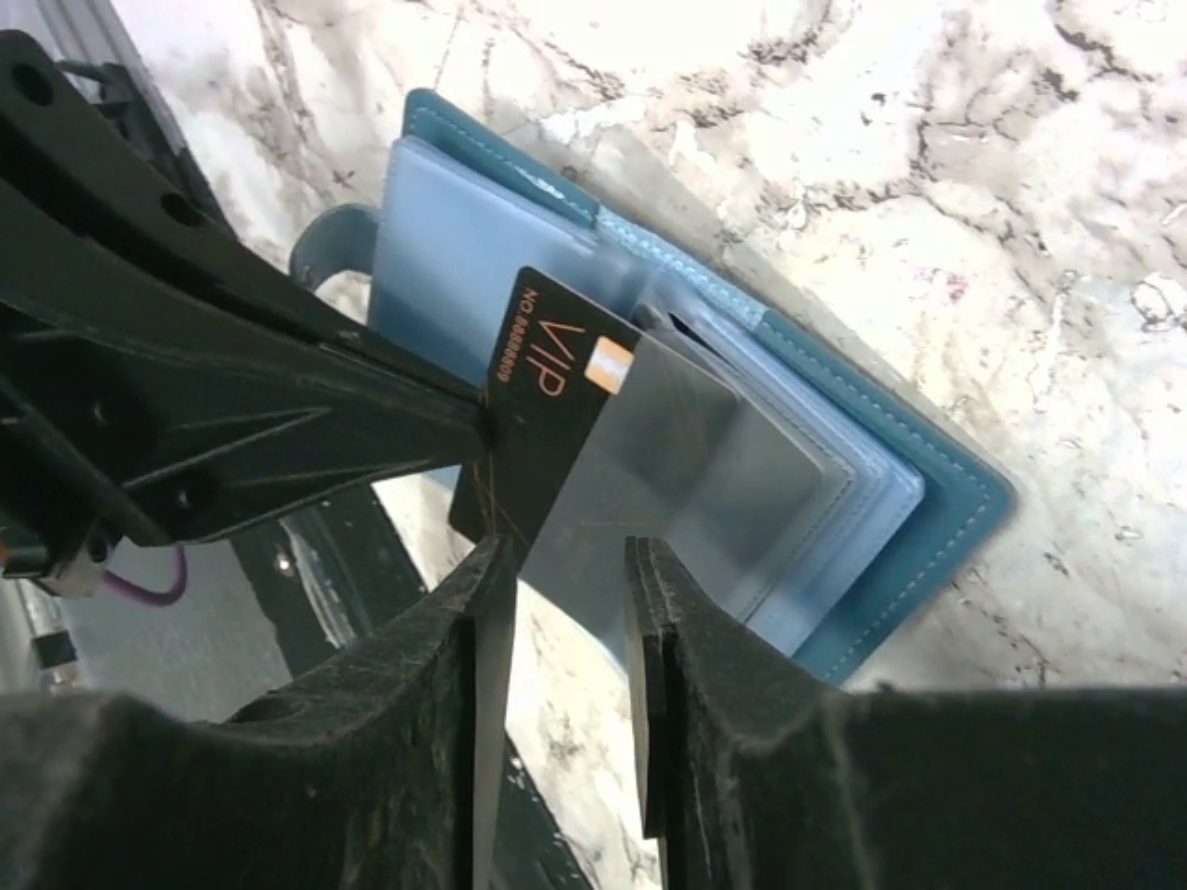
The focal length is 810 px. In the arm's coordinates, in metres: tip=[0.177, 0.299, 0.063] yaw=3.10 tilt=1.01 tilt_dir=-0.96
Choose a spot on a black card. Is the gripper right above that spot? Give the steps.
Black card: pixel (566, 343)
Where the gripper would land: (684, 519)
Offset right in the picture ≈ -0.020 m
Offset up in the picture ≈ 0.038 m
Picture right, in the arm's axes = (cos(yaw), sin(yaw)) = (cos(3.10), sin(3.10)) = (-0.999, 0.042)
Picture up, in the arm's axes = (-sin(yaw), cos(yaw)) = (-0.042, -0.999)
Move = offset right × picture right + offset up × picture up = -0.020 × (-0.999, 0.042) + 0.038 × (-0.042, -0.999) = (0.018, -0.039) m
New position = tip + move = (0.177, 0.299) + (0.018, -0.039) = (0.195, 0.260) m
Length of the move = √(0.018² + (-0.039)²) = 0.043 m
Lined up (within 0.02 m)? 0.043 ≥ 0.02, so no
